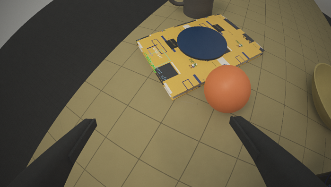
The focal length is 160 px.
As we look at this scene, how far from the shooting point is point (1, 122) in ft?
3.690

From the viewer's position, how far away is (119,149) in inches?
6.99

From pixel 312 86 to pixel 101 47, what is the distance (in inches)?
68.22

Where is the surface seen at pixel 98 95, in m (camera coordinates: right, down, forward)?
(-0.100, 0.003, 0.220)

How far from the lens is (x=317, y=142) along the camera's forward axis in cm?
15.3

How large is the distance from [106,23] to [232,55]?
200.3cm

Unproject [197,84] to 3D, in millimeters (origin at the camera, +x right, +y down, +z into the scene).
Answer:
(43, -12, 208)

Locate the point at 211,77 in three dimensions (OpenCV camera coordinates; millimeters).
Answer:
(51, -18, 168)

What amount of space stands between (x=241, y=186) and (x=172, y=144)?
9.9cm

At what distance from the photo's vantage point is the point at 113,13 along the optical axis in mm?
1943

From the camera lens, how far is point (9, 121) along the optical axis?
1127mm

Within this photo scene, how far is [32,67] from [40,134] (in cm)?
106.9

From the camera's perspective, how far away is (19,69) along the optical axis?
1555 mm

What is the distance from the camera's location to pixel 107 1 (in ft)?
7.213

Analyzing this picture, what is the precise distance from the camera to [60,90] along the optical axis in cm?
128.9

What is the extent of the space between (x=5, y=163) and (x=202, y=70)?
1986 mm

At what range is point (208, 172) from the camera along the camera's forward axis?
0.158 metres

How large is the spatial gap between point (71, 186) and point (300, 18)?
693 millimetres
